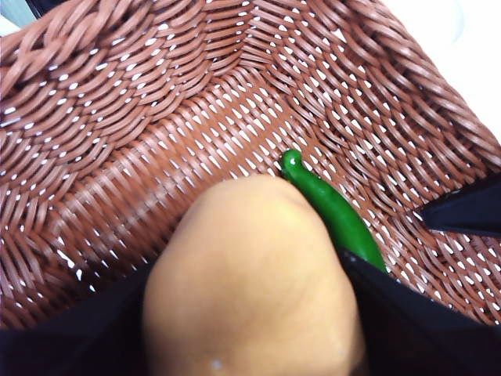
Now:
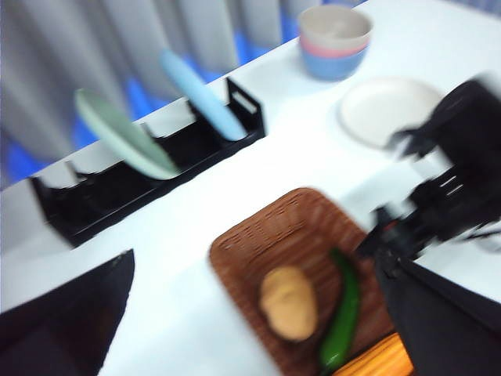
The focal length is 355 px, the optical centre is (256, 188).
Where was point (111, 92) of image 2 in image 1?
out of view
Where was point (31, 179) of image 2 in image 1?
out of view
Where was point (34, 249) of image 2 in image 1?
out of view
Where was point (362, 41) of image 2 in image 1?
out of view
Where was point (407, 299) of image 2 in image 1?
on the gripper
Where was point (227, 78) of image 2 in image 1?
out of view
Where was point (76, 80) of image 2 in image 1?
out of view
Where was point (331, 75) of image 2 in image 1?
out of view
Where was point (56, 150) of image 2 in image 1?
out of view
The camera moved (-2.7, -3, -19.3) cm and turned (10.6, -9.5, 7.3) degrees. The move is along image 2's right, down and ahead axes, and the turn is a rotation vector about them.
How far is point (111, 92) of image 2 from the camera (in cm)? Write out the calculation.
In image 1: out of view, so can't triangulate
Depth by eye ≈ 71.0 cm
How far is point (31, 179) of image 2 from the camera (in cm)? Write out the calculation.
In image 1: out of view, so can't triangulate
Depth by eye ≈ 59.4 cm
